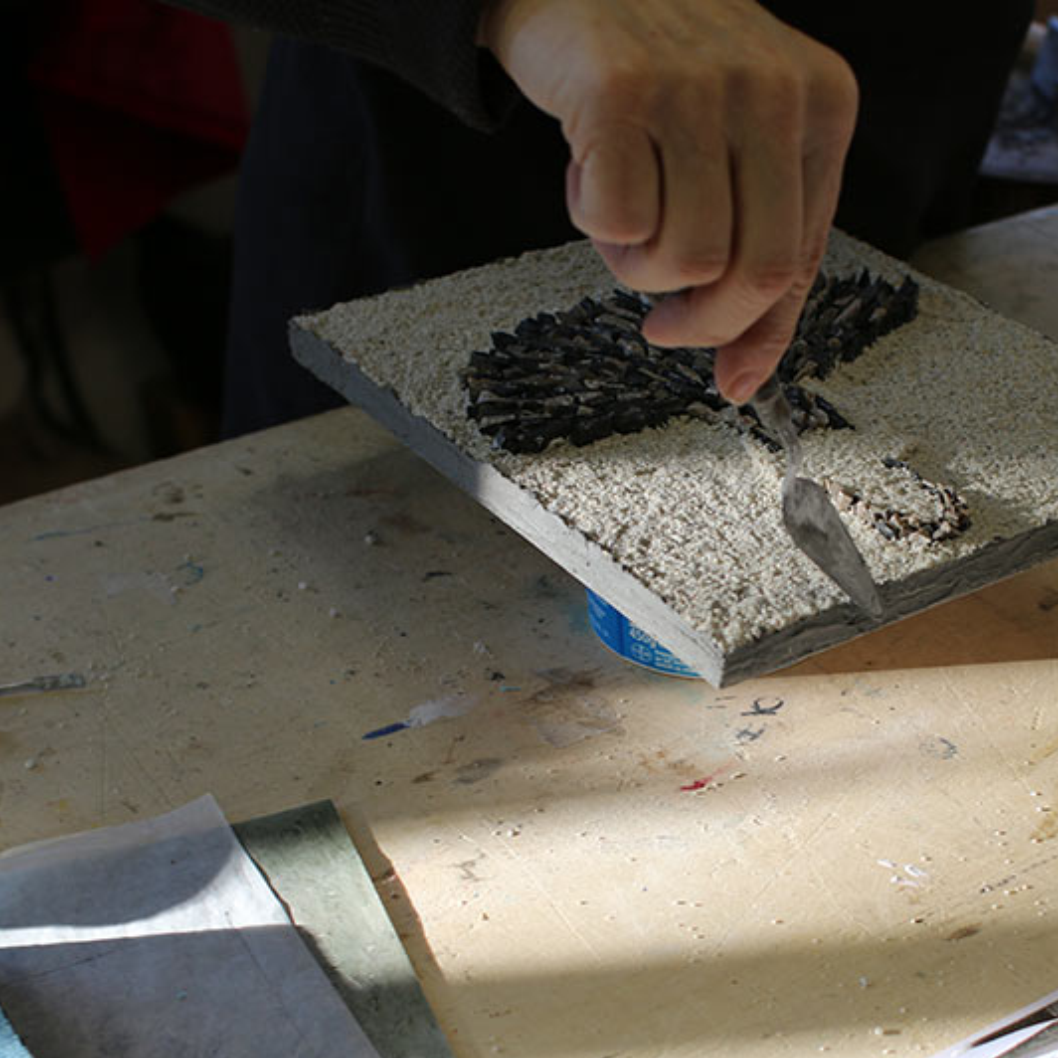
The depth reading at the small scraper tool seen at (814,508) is 104.1 cm.
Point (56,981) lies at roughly 92.1 cm from the camera.
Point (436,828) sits 100.5 cm from the camera.
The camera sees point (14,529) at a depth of 120.4 cm.
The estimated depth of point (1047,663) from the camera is 109.0 cm.
